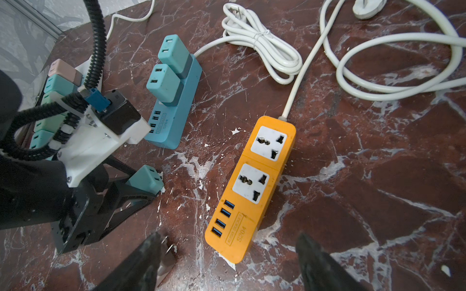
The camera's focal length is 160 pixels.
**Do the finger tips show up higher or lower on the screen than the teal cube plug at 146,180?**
The finger tips are lower in the picture.

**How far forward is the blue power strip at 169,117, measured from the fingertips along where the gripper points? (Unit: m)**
Still 0.19 meters.

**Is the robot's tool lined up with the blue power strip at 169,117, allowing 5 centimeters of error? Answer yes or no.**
No.

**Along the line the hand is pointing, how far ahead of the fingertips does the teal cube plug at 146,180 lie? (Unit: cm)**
That'd be 14 centimeters.

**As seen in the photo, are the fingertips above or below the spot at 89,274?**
The fingertips appear above the spot at 89,274 in the photo.

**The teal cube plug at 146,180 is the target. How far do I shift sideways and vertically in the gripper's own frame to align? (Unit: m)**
Go 0.12 meters left and 0.06 meters down.

